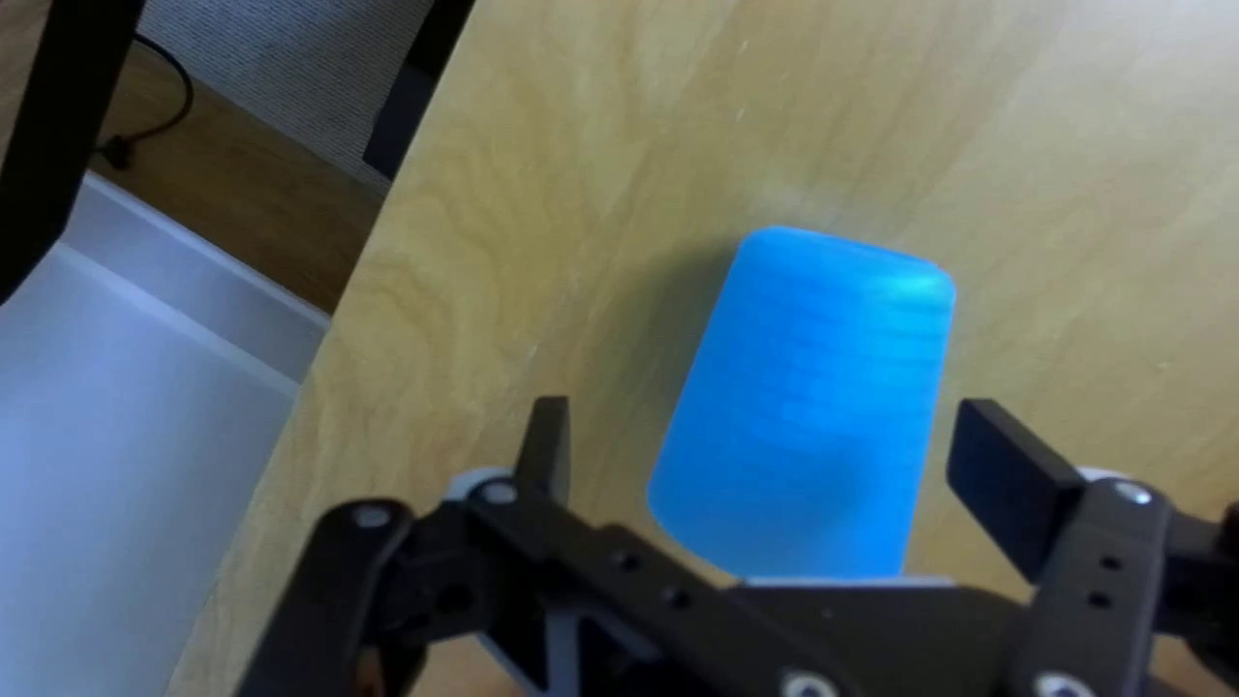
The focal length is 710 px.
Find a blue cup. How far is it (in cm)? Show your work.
Pixel: (785, 480)
Edges: (686, 384), (929, 437)
Size in pixels = √((929 − 686)² + (437 − 384)²) = 249 px
Physical size ≈ 6.3 cm
Distance = focal length × physical size / size in pixels = 710 × 6.3 / 249 = 18.0 cm
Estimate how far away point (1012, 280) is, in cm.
21.9
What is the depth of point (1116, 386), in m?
0.226
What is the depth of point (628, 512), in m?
0.266
